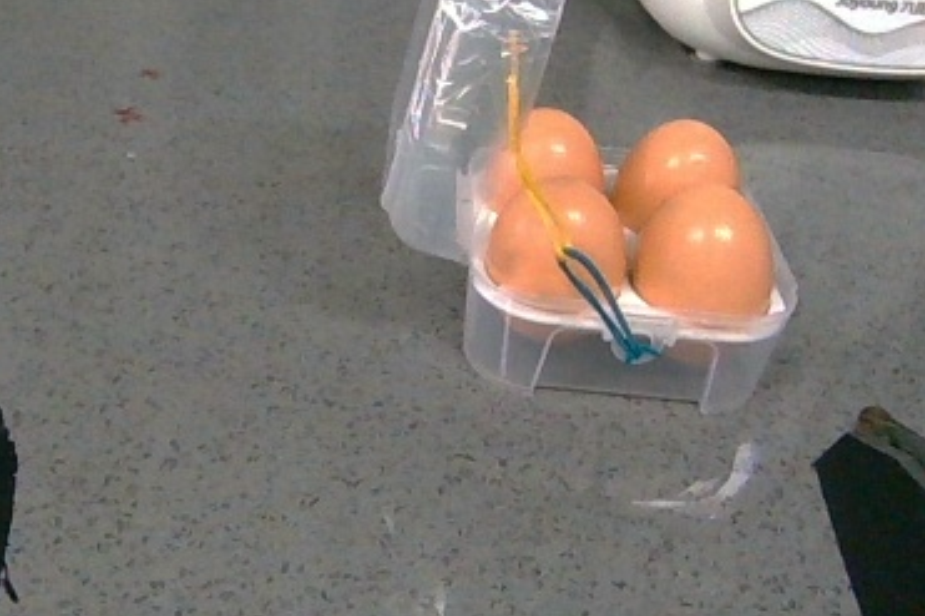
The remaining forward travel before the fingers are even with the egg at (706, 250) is 17.3 centimeters.
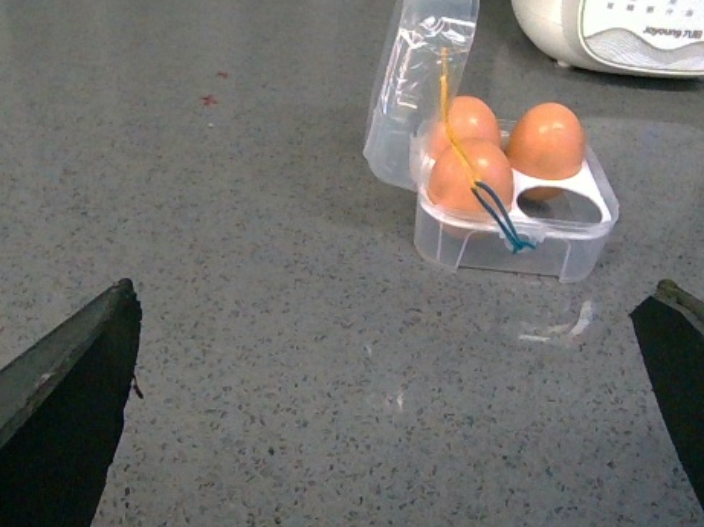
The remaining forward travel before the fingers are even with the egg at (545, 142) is 21.7 centimeters.
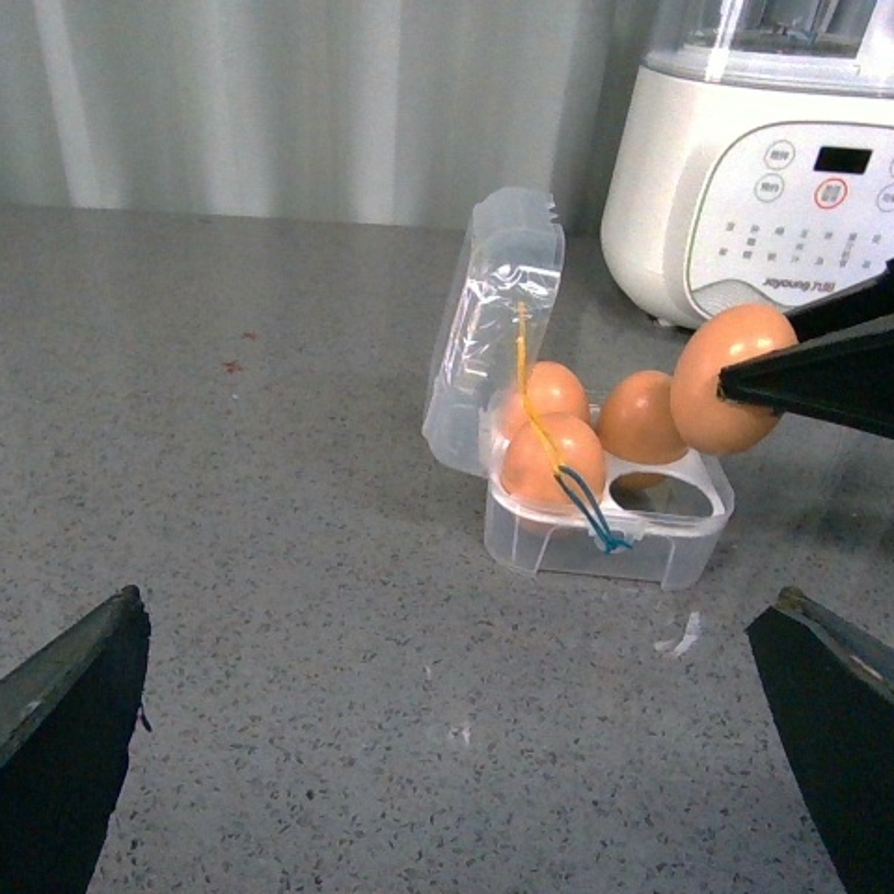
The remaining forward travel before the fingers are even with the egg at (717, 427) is 16.5 centimeters.
